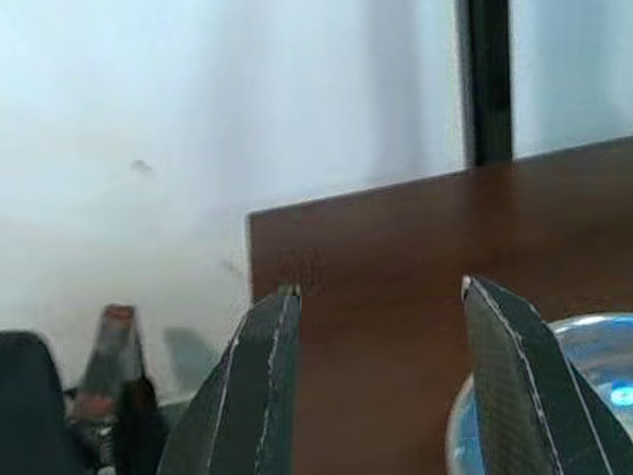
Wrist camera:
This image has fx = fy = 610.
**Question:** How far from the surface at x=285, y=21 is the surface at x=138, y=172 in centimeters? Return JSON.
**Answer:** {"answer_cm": 28.9}

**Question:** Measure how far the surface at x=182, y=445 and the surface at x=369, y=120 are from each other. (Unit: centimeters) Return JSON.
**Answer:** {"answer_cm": 74.5}

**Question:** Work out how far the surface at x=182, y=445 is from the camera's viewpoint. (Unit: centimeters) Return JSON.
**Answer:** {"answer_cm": 7.4}

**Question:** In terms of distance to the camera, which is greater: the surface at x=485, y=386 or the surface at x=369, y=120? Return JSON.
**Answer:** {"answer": "surface at x=369, y=120"}

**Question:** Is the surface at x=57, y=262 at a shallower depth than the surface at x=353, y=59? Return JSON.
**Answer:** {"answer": false}

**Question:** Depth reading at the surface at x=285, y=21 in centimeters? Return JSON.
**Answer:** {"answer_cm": 71.4}

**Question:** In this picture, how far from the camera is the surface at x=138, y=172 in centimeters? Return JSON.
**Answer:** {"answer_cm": 82.6}

